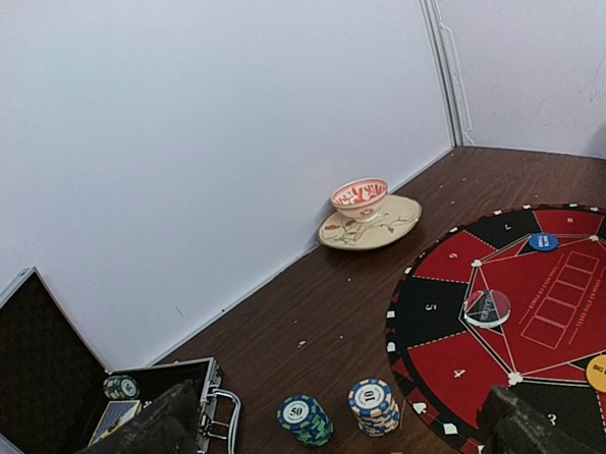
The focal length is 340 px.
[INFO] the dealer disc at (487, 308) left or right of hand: right
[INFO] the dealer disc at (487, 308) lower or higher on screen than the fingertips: higher
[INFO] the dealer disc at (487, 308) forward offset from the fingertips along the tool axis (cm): 25.7
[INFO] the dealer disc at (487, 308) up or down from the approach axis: down
